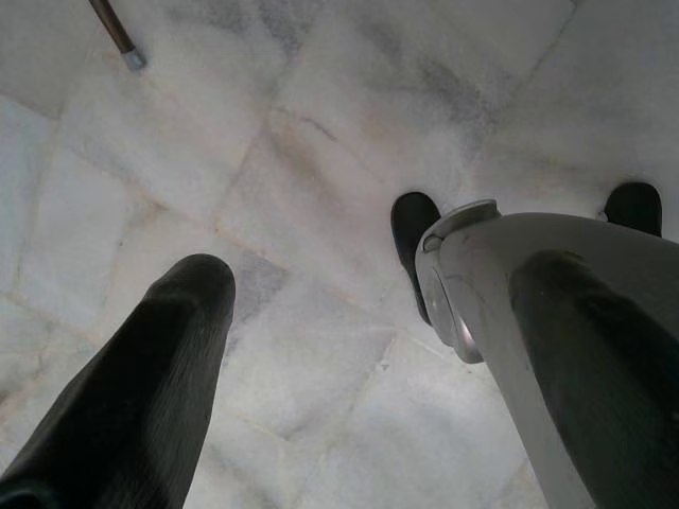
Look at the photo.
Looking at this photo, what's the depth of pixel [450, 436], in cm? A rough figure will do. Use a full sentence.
Looking through the camera, pixel [450, 436] is about 62 centimetres away.
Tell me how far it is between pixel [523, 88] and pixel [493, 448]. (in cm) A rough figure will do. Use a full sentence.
Pixel [523, 88] and pixel [493, 448] sit about 50 centimetres from each other.
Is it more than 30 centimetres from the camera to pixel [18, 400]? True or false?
true
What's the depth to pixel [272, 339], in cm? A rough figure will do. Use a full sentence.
Pixel [272, 339] sits 63 centimetres from the camera.
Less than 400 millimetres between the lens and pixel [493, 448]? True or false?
false
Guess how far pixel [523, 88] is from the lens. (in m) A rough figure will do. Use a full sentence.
The distance from the camera to pixel [523, 88] is 0.55 metres.
